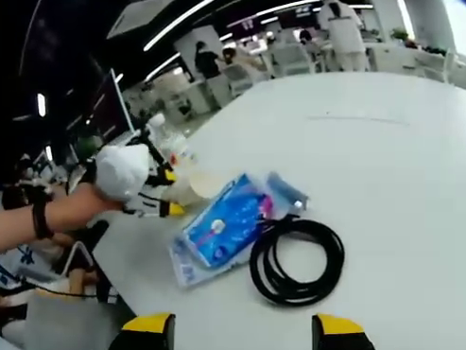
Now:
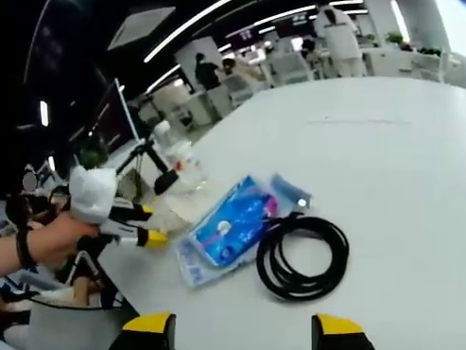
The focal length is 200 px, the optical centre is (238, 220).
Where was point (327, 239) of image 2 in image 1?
[322, 243]
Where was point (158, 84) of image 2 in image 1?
[157, 72]
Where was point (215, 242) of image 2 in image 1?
[209, 242]
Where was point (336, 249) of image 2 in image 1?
[331, 254]
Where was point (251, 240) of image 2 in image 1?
[245, 241]
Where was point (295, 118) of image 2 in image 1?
[295, 112]
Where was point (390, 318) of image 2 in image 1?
[382, 328]
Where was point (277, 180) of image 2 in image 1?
[274, 179]
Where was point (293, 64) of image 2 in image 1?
[295, 55]
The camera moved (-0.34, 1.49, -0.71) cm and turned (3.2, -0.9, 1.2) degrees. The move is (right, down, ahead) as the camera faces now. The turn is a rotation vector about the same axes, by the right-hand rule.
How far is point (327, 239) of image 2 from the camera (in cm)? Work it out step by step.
Same point in image 1: (322, 243)
Lens distortion: too large to triangulate
Depth ~ 22.9 cm
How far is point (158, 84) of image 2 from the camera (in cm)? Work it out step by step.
Same point in image 1: (157, 72)
Lens distortion: too large to triangulate
Depth ~ 380.9 cm
